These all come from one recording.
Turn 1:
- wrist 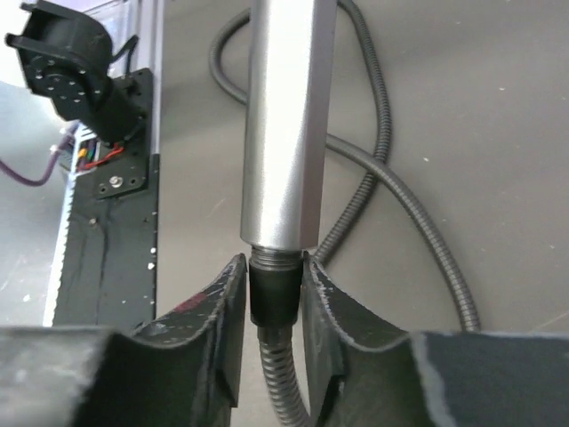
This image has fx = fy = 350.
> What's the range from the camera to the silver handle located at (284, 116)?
122 mm
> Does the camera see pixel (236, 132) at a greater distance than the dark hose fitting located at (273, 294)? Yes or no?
yes
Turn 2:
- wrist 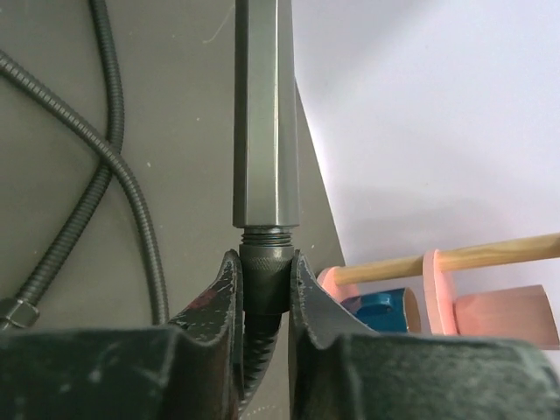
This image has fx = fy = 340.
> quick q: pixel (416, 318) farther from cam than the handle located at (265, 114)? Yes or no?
yes
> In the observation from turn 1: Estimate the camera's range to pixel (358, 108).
372 mm
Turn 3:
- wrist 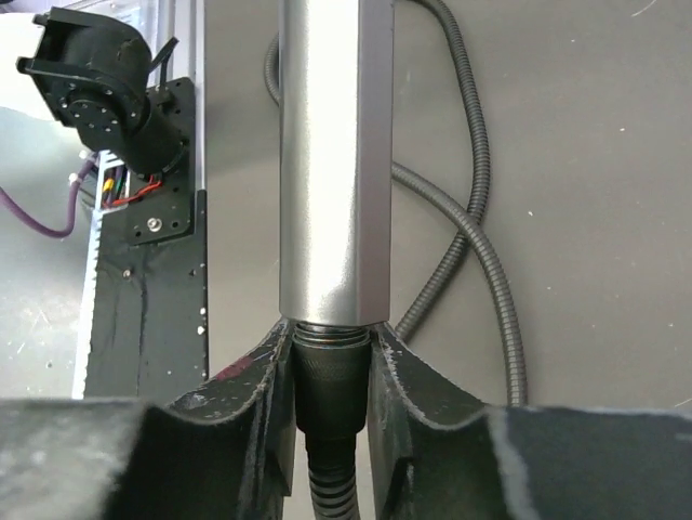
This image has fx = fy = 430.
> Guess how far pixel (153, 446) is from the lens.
36 mm
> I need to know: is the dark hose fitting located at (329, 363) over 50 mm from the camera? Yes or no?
yes
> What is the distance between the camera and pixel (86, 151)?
483 mm
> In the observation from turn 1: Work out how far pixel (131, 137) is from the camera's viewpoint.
428 mm
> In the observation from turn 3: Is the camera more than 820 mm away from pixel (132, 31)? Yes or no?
no
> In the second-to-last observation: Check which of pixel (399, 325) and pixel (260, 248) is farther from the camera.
pixel (399, 325)
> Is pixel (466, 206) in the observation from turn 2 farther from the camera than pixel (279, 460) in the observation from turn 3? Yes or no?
yes
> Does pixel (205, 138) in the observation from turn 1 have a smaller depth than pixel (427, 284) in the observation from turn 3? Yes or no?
no
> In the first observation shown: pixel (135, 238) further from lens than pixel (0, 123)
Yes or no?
no
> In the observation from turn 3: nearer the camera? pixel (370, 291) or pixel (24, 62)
pixel (370, 291)
